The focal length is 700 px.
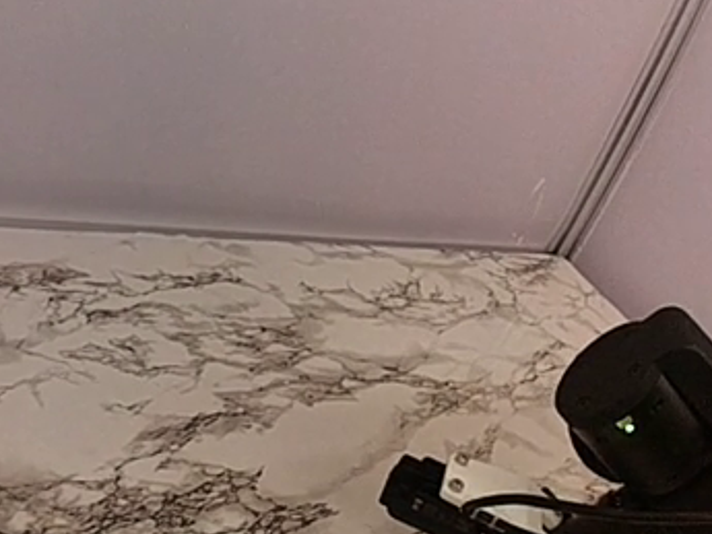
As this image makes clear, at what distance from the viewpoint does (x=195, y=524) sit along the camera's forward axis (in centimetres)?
39.3

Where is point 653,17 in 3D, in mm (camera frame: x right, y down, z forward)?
(397, -325, 827)

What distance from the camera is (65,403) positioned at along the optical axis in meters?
0.427

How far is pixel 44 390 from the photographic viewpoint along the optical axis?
428 mm

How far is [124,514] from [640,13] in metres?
0.817

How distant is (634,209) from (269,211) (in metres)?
0.523

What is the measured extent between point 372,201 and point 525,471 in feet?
1.186

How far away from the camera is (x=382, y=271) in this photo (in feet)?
2.439

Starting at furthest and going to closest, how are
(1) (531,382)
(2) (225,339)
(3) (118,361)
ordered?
(1) (531,382), (2) (225,339), (3) (118,361)

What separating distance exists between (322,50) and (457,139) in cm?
21.7

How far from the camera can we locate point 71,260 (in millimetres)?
554

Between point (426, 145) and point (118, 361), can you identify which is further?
point (426, 145)

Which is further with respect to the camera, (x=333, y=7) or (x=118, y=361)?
(x=333, y=7)

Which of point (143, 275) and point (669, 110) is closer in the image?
point (143, 275)

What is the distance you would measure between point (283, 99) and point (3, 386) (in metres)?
0.378

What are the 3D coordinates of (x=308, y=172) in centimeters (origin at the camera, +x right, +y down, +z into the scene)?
(-4.9, -9.9, 72.2)

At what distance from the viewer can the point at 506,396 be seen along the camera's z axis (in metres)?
0.630

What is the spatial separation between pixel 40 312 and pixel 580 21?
0.668 m

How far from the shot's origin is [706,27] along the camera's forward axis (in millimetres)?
823

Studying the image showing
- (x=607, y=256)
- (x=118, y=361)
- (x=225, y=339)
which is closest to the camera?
(x=118, y=361)

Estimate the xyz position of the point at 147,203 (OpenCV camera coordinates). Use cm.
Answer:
(-20.1, -6.1, 65.0)

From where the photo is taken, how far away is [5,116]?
0.532m

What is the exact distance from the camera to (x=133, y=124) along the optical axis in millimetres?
597
